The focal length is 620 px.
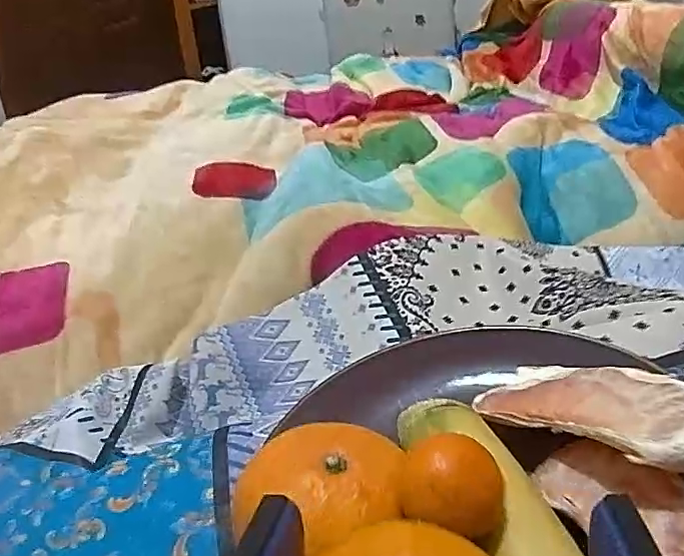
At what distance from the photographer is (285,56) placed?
1.95 metres

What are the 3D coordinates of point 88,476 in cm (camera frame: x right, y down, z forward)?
(-12.7, 9.2, 27.3)

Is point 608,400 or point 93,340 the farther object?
point 93,340

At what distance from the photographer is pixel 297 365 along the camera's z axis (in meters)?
0.42

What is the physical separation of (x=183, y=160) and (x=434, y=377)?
0.47 m

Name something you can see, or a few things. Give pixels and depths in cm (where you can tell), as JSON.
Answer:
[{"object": "blanket", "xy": [346, 175]}, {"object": "pale yellow-green banana", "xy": [537, 538], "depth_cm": 16.9}, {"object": "plate", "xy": [346, 377], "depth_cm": 28.4}, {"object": "cloth", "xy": [46, 538], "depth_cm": 24.7}]

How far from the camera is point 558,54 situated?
33.23 inches

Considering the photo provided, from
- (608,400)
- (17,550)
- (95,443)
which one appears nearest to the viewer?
(608,400)

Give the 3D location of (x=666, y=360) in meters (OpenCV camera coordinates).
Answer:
(0.159, 0.038, 0.272)

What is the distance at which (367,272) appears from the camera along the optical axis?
424 millimetres

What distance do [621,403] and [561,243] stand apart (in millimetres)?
341

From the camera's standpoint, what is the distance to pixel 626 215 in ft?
1.68

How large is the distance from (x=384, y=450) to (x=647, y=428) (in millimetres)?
89

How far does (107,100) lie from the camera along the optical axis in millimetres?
909

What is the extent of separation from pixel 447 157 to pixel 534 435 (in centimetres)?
40.3

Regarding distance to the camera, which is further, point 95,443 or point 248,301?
point 248,301

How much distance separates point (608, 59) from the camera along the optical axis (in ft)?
2.40

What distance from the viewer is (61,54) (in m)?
2.30
